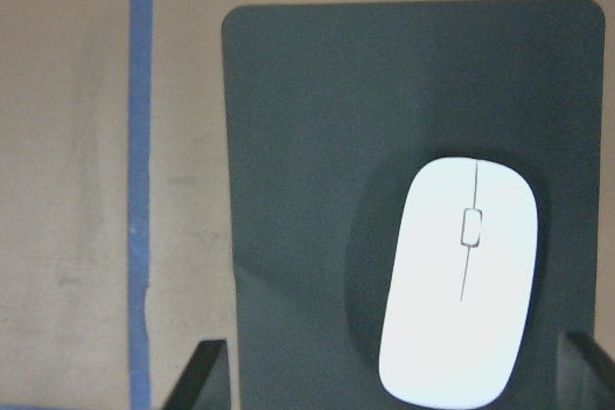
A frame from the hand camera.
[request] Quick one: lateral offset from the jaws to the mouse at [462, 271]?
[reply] The horizontal offset in the image from the tool tip to the mouse at [462, 271] is 0.040 meters to the right.
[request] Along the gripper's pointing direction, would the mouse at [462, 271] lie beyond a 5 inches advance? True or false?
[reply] false
